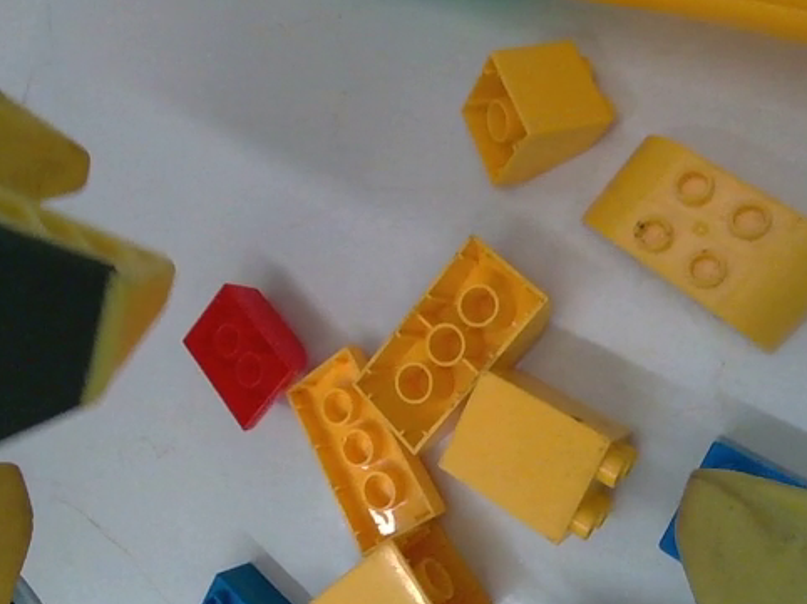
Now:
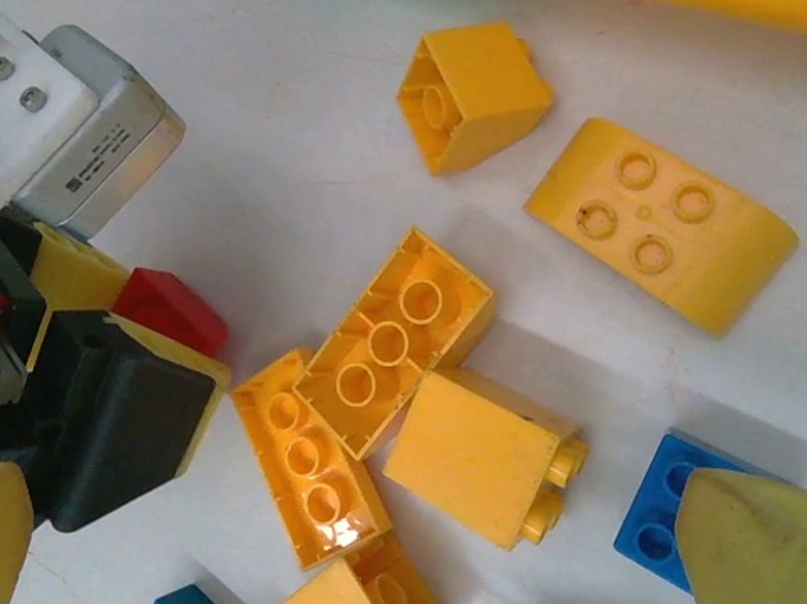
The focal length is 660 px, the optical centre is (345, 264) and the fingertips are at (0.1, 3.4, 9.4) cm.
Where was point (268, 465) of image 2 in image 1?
[326, 458]
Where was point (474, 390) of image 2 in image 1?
[528, 391]
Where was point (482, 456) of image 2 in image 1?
[534, 454]
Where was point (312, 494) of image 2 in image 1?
[368, 482]
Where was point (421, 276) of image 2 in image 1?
[478, 282]
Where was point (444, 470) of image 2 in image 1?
[497, 465]
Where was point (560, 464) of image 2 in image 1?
[609, 464]
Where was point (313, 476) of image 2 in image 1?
[368, 465]
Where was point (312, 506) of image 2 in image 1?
[368, 493]
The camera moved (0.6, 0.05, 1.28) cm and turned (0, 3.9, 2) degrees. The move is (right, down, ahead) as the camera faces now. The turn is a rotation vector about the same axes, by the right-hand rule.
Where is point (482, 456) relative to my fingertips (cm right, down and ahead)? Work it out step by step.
Same point in image 1: (534, 454)
Lens distortion: small, but the shift is too small to rely on once the turn is undone
Estimated depth ≈ 16.6 cm
Right of the camera = (x - centre x) · depth / focal length = (482 - 345) · 16.6 / 660 = 3.4 cm
Down from the camera = (y - centre y) · depth / focal length = (456 - 264) · 16.6 / 660 = 4.8 cm
From the fingertips = (right, down, depth) - fingertips = (3.4, 4.8, 16.6) - (0.1, 3.4, 9.4) = (3.3, 1.4, 7.2) cm
Is that point where the fingertips would close? no
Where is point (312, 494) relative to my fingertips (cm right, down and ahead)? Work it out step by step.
Same point in image 1: (368, 482)
Lens distortion: small
Without the rotation = (368, 482) rotated by (0, -3.9, -2) degrees = (331, 482)
Parallax in x = 331 - 312 = 19 px
Pixels from centre = 331 - 345 = -14 px
Depth = (focal length · move right - pixels from centre · move ahead) / parallax = (660 · 0.6 - (-14) · 1.28) / 19 = (396 - (-17.92)) / 19 = 413.92 / 19 = 21.8 cm
Right of the camera = (x - centre x) · depth / focal length = (312 - 345) · 21.8 / 660 = -1.1 cm
Down from the camera = (y - centre y) · depth / focal length = (494 - 264) · 21.8 / 660 = 7.6 cm
From the fingertips = (right, down, depth) - fingertips = (-1.1, 7.6, 21.8) - (0.1, 3.4, 9.4) = (-1.2, 4.2, 12.4) cm
Is that point where the fingertips would close? no
